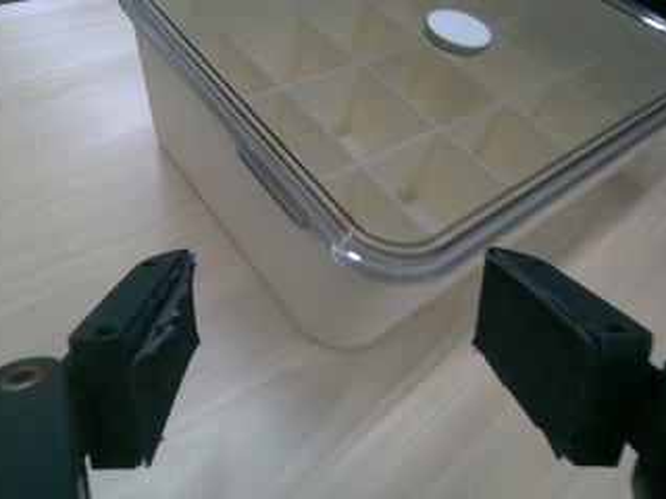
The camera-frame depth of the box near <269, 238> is 188 mm.
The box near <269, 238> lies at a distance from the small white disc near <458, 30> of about 153 mm.
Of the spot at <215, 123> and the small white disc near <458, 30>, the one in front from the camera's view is the spot at <215, 123>.
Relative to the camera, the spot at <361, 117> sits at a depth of 283 mm.
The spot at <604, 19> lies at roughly 316 mm from the camera.
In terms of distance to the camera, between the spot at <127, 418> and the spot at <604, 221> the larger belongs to the spot at <604, 221>.
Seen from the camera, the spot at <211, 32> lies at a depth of 254 mm.
